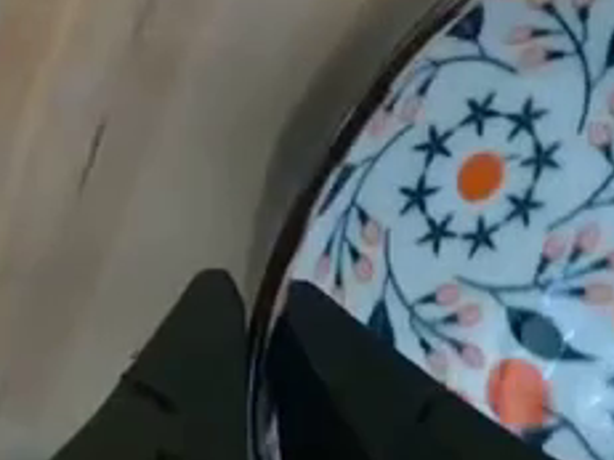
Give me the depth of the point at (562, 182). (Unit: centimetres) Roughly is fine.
Seen from the camera, the point at (562, 182) lies at a depth of 17 centimetres.
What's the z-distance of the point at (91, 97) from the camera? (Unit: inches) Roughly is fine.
In this image, the depth of the point at (91, 97) is roughly 5 inches.
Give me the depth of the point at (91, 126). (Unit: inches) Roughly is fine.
Seen from the camera, the point at (91, 126) lies at a depth of 5 inches.
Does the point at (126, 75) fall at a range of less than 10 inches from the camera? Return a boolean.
True
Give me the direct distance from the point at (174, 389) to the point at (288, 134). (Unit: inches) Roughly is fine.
Taking depth into account, the point at (174, 389) and the point at (288, 134) are 3 inches apart.
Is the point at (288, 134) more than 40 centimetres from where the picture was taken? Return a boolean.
False
